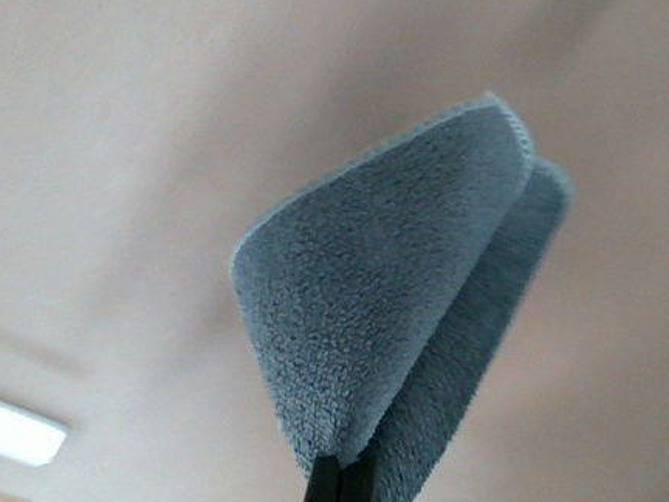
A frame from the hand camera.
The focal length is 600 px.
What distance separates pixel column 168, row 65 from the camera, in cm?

43.2 cm.

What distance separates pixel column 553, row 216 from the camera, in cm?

20.3 cm.

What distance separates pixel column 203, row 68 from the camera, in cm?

43.0 cm.

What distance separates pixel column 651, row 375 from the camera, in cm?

58.2 cm.

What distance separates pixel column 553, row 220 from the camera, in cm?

20.3 cm.

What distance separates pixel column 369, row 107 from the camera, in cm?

43.2 cm.

